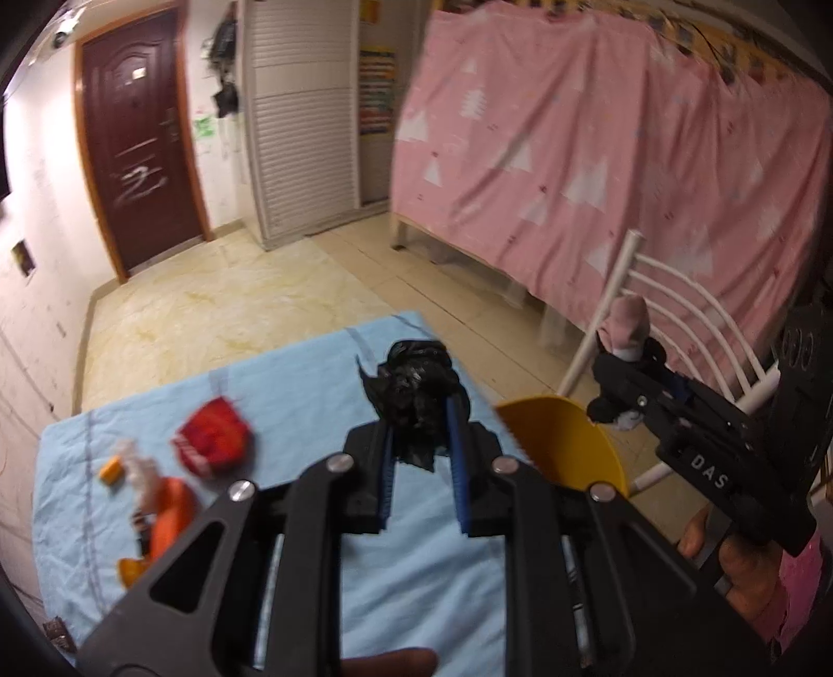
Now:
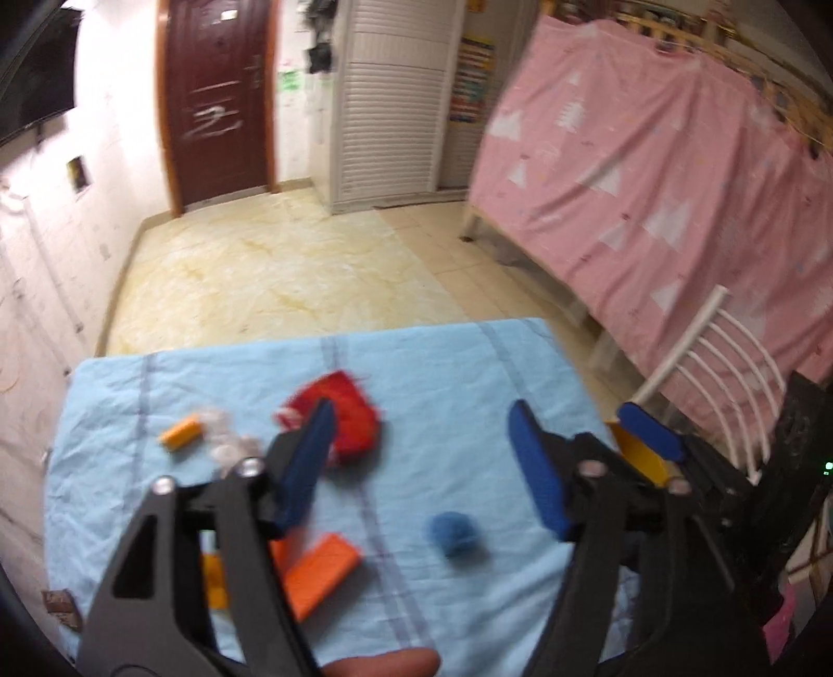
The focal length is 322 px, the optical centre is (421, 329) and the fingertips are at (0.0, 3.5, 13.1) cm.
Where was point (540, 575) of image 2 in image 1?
[417, 568]
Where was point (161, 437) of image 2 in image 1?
[98, 475]
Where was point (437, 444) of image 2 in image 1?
[302, 448]
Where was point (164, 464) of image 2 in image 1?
[106, 497]
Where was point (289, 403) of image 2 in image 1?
[179, 430]
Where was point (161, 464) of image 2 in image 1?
[103, 498]
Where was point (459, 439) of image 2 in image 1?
[323, 441]
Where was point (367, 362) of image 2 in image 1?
[245, 385]
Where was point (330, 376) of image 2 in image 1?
[212, 402]
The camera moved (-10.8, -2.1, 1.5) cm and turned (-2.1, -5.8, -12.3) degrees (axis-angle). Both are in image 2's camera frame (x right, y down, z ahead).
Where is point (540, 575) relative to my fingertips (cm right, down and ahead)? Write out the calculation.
Same point in image 1: (417, 568)
Lens distortion: too large to triangulate
Estimated depth ~ 17.3 cm
Right of the camera ~ 8.7 cm
Down from the camera ~ 18.1 cm
From the fingertips = (right, down, depth) - fingertips = (8.7, 18.1, 17.3) - (0.0, 3.5, 13.1) = (8.7, 14.6, 4.2) cm
Between the fingers? no
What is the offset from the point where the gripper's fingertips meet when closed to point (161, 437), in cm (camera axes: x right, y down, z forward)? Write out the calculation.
Same point in image 1: (98, 475)
Lens distortion: too large to triangulate
Estimated depth ~ 18.7 cm
Right of the camera ~ -21.2 cm
Down from the camera ~ 8.8 cm
From the fingertips = (right, down, depth) - fingertips = (-21.2, 8.8, 18.7) - (0.0, 3.5, 13.1) = (-21.2, 5.3, 5.6) cm
Between the fingers? no
